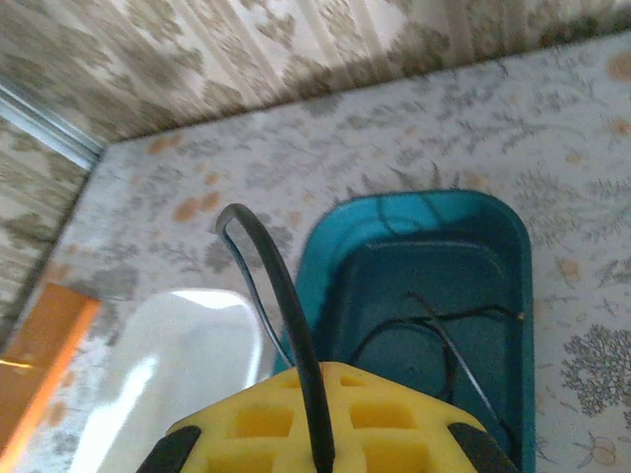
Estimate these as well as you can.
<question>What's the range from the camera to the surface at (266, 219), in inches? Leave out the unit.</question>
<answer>17.3</answer>
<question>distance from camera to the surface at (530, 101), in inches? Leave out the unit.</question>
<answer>14.0</answer>
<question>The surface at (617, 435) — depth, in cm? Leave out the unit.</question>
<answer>22.9</answer>
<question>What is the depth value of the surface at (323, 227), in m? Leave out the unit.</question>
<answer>0.317</answer>
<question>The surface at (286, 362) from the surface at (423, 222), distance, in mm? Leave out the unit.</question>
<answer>155</answer>
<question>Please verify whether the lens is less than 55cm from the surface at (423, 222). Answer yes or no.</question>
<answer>Yes</answer>
